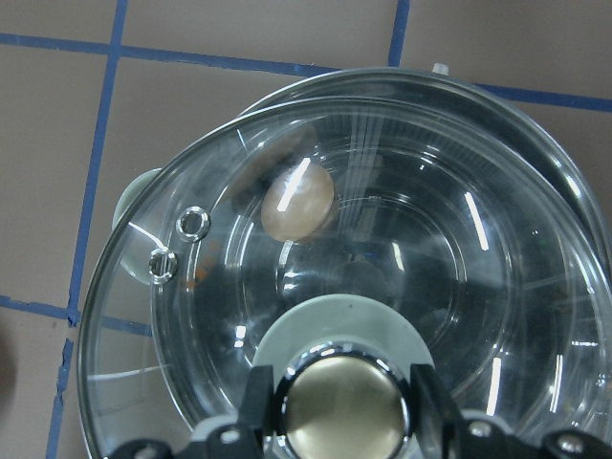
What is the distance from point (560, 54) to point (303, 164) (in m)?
0.245

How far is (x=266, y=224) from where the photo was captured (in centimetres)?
26.5

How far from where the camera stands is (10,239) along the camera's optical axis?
0.403m

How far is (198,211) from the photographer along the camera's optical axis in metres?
0.227

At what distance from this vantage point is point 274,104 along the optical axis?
0.217 meters

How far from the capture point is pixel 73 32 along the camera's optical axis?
1.310 feet

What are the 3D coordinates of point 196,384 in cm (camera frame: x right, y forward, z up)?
(-6.1, 24.3, -8.5)

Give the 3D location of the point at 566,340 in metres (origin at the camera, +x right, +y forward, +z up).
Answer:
(0.121, 0.207, -0.052)

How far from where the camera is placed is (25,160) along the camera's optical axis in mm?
402

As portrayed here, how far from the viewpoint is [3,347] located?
0.401 meters

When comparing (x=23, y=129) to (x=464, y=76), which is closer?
(x=464, y=76)

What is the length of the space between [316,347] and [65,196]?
1.104 ft

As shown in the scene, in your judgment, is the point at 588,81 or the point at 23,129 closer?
the point at 588,81

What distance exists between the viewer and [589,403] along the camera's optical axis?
0.198 metres

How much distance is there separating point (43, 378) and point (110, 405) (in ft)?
0.793

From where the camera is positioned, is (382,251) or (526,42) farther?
(526,42)

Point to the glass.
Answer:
(299, 205)

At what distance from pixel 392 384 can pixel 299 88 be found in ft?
0.466
